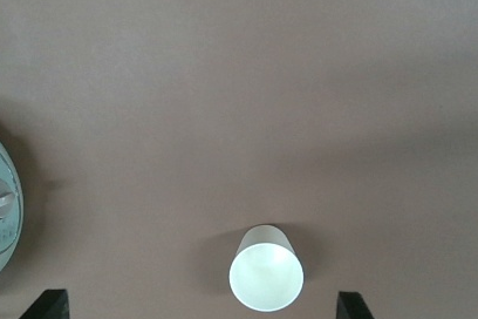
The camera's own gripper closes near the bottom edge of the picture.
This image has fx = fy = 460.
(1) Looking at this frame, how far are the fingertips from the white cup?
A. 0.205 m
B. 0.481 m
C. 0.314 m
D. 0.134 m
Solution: C
